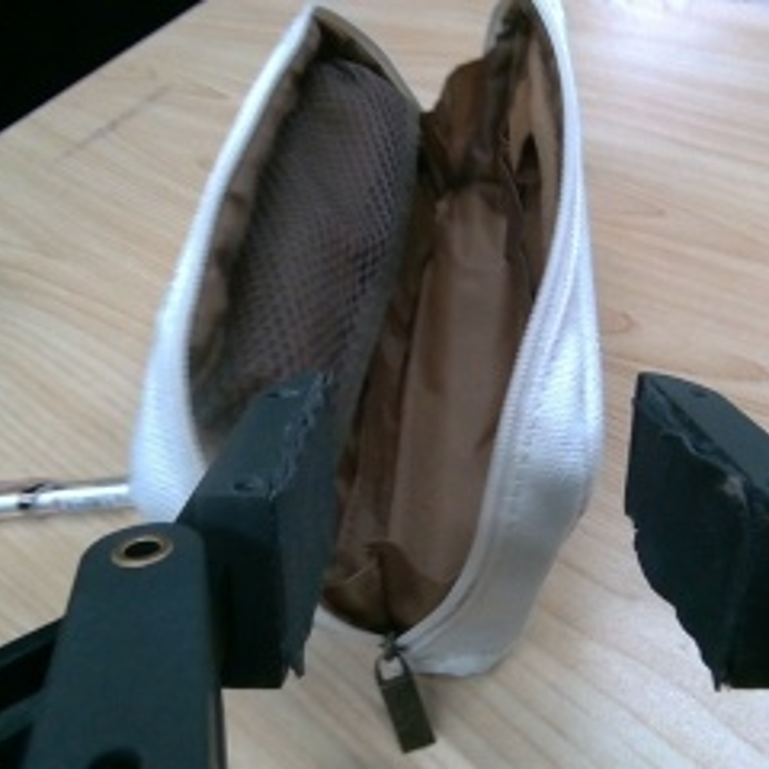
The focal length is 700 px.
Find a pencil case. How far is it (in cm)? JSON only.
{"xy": [325, 273], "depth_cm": 20.4}
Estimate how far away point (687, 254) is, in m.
0.279
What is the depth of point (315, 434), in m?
0.088
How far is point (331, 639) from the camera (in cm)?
20.9
